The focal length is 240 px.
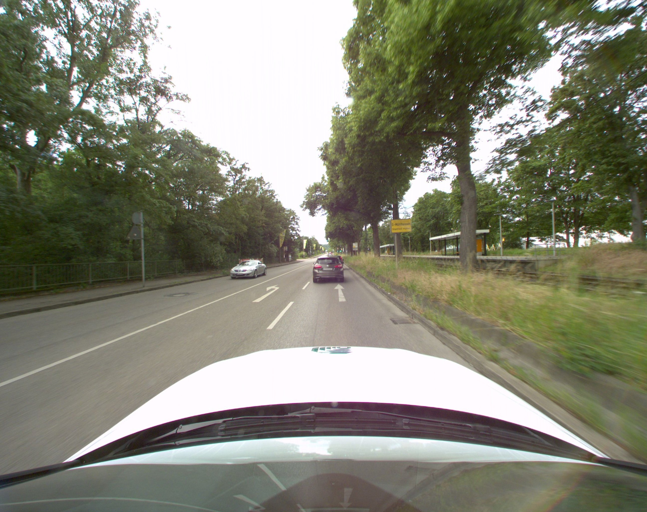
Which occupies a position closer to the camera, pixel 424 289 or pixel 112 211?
pixel 424 289

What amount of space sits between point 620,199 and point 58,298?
3054 cm

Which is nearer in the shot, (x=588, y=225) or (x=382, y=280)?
(x=382, y=280)

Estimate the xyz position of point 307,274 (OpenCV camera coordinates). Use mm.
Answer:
(-1668, 1574, 19703)

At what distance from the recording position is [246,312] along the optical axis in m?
6.64

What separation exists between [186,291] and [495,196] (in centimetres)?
3440

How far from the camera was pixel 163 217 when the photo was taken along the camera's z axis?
13880 mm

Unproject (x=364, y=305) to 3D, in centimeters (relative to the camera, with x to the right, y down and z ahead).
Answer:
(112, 153, 741)

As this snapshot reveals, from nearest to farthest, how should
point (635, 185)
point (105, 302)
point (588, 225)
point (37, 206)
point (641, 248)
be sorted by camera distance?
1. point (105, 302)
2. point (37, 206)
3. point (641, 248)
4. point (635, 185)
5. point (588, 225)

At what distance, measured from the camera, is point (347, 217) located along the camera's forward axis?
28672 mm

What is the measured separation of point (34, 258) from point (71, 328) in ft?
25.8

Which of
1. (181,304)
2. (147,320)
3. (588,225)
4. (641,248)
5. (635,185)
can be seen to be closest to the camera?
(147,320)

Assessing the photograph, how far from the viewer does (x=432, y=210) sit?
4013 cm

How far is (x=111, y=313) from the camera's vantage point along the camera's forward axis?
6.85 m

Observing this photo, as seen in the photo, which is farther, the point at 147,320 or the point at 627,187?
the point at 627,187

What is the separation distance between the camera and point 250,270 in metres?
17.5

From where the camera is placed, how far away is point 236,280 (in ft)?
52.8

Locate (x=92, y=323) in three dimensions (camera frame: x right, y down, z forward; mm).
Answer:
(-5804, 1674, 5966)

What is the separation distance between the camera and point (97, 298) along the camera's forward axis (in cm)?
886

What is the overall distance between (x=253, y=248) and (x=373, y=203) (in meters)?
22.4

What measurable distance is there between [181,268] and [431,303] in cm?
1943

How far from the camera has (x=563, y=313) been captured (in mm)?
2705

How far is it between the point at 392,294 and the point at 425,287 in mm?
2095
